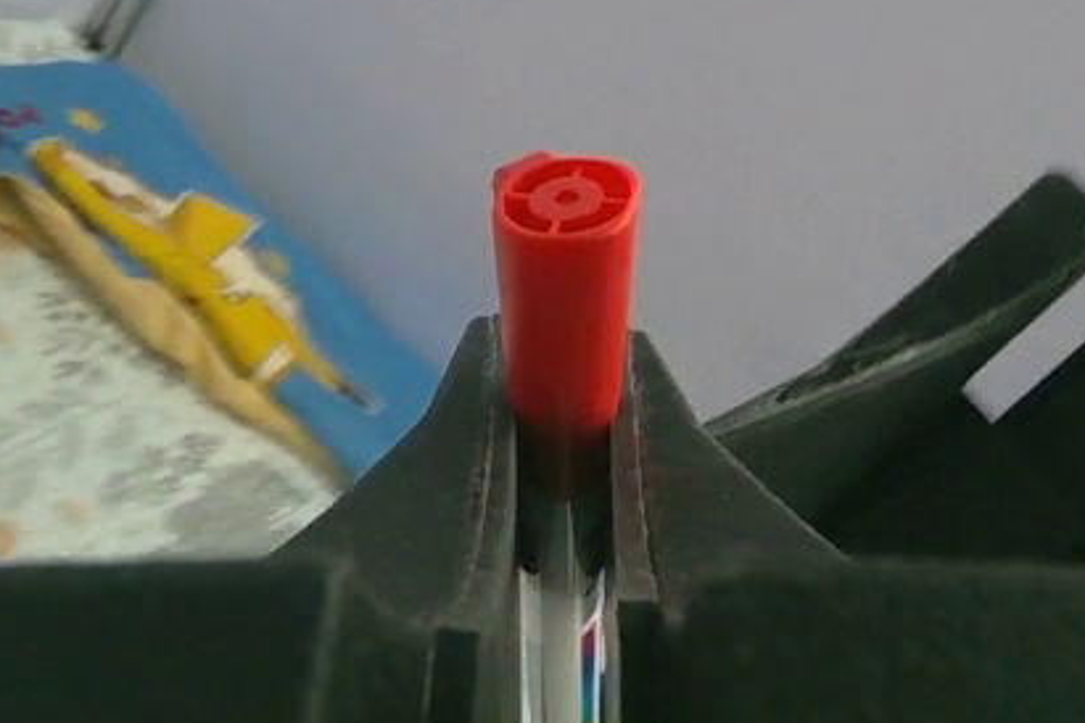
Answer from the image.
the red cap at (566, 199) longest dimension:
1 inch
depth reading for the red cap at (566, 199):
4 inches
